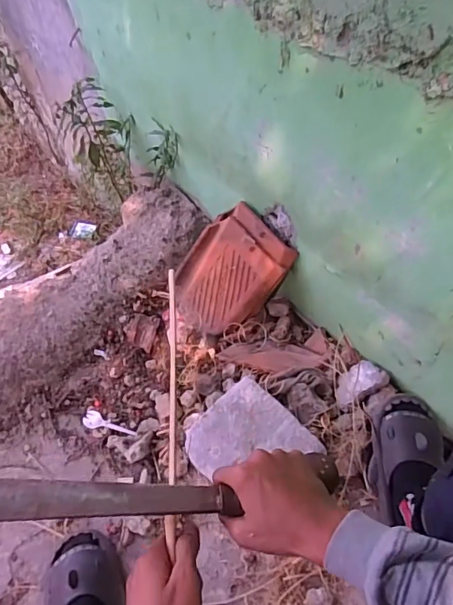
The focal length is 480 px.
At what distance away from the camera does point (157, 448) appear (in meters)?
1.024

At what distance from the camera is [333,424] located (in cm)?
96.2

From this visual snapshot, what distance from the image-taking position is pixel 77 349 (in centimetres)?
119.9

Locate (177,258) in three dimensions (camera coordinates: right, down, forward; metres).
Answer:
(-0.131, -0.117, 1.288)

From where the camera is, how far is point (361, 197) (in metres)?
0.786

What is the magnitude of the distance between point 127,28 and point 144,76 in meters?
0.108

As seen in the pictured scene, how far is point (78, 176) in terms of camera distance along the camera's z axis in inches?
87.64

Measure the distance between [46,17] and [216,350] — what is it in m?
1.174

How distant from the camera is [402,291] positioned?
833 mm

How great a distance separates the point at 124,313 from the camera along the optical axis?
48.43 inches

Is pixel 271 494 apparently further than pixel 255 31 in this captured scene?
No

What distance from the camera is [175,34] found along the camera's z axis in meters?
0.981

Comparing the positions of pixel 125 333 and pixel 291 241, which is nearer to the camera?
pixel 291 241

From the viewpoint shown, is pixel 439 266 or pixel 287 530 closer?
pixel 287 530

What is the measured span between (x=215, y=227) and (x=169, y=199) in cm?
25.4

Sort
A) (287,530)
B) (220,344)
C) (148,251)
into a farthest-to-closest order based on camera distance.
1. (148,251)
2. (220,344)
3. (287,530)

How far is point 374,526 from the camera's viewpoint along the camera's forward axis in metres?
0.411

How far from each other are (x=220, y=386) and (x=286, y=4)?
29.37 inches

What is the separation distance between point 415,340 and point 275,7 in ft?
1.954

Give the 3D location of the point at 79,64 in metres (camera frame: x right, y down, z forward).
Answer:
(-0.443, -0.719, 1.457)

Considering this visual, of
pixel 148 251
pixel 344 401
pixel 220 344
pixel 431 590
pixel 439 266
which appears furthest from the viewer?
pixel 148 251

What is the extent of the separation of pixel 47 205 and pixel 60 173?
17.72 inches

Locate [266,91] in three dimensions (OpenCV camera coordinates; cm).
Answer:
(7.0, -36.6, 83.8)
